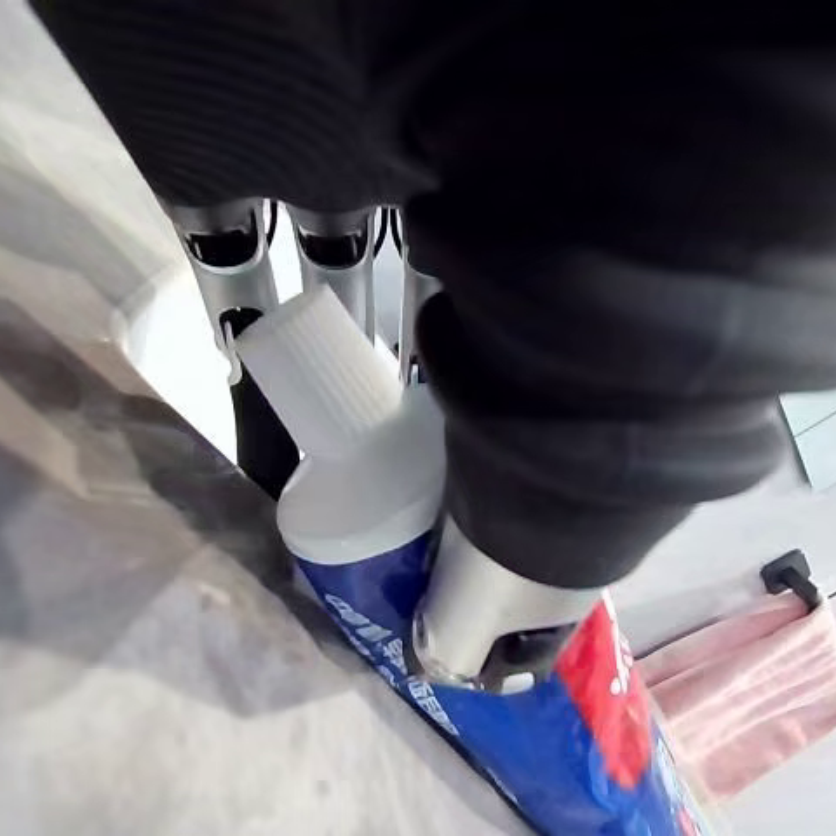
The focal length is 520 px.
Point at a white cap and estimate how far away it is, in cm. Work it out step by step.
Pixel: (317, 370)
Endpoints: (272, 310), (364, 434)
Apparent size = sqrt((364 - 272)^2 + (434 - 310)^2) = 154 px
Real size ≈ 2.6 cm
Depth = focal length * real size / apparent size = 520 * 2.6 / 154 = 8.8 cm
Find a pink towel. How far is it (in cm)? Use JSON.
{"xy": [777, 697], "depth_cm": 84.6}
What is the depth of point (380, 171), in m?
0.062
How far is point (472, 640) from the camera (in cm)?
8.0
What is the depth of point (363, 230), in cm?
9.6
